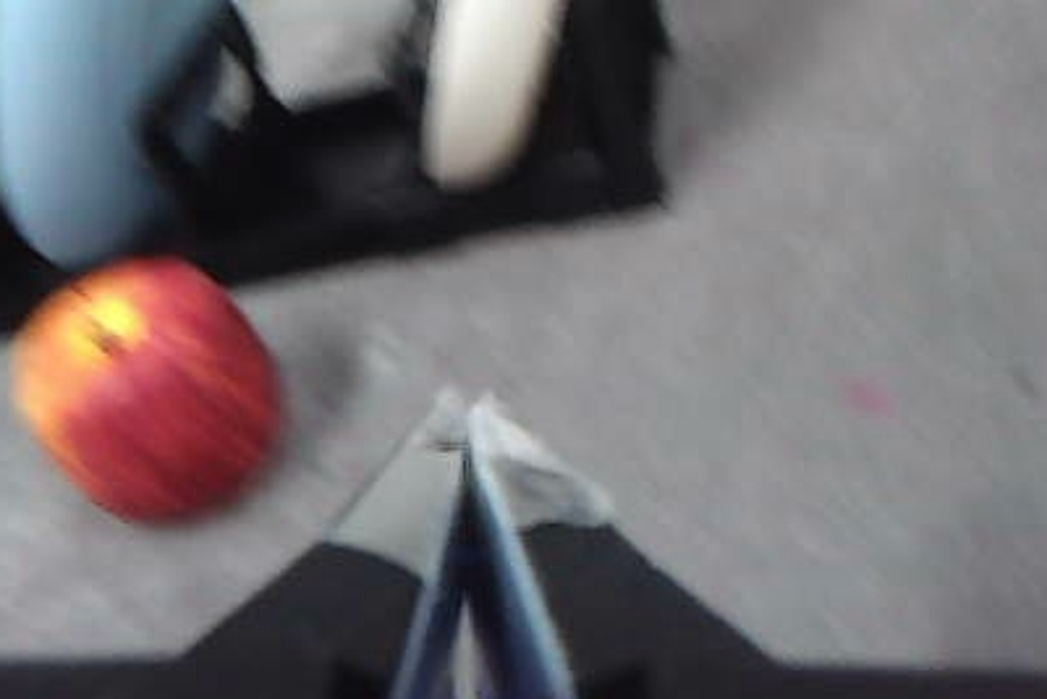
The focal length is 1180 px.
The apple sits 33 centimetres from the camera.
In reality, the apple is 7 centimetres wide.
